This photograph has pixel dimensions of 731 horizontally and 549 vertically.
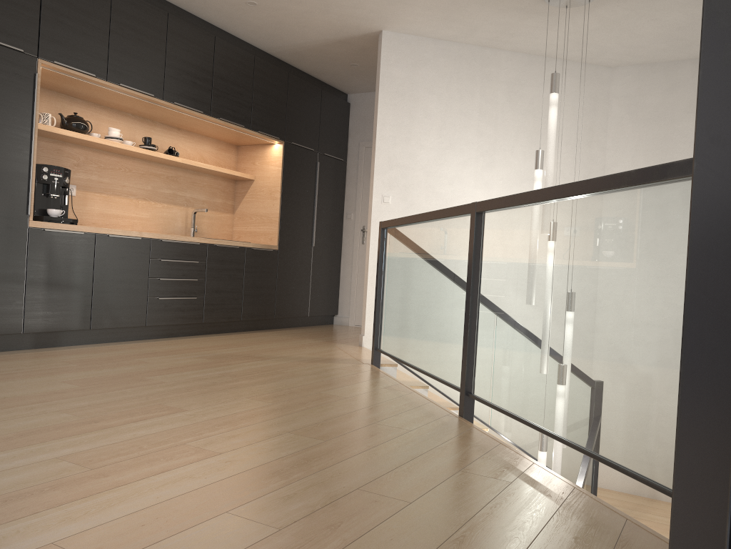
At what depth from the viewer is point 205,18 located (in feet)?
17.6

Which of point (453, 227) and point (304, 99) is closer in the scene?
point (453, 227)

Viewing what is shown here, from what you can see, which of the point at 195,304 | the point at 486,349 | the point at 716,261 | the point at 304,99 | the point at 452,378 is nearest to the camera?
the point at 716,261

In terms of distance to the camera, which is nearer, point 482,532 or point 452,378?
point 482,532

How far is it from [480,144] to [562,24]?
1.16m

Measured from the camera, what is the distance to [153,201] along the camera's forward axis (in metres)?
5.71

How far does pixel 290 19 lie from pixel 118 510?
4.55 m

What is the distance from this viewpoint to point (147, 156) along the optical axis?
214 inches

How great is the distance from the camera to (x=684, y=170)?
1.68m

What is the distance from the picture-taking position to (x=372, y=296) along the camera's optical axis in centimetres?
541

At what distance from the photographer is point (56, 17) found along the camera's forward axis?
4.19 meters

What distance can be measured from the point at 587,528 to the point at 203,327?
14.4 ft

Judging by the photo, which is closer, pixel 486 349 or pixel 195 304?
pixel 486 349

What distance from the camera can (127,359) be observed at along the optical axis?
4.01 metres

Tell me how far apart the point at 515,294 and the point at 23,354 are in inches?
123

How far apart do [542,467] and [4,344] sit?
346 cm

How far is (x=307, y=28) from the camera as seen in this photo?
5.44 meters

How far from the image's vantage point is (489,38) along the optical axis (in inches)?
213

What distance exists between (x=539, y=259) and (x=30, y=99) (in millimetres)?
3431

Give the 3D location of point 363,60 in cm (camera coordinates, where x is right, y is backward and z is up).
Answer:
(-2, -619, 209)

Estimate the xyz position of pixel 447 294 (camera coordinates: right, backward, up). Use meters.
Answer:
(0.42, -3.25, -0.10)

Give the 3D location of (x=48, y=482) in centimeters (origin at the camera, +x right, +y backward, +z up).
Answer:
(-90, -180, -59)

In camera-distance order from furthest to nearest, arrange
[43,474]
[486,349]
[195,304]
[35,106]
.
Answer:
[195,304] > [35,106] > [486,349] > [43,474]
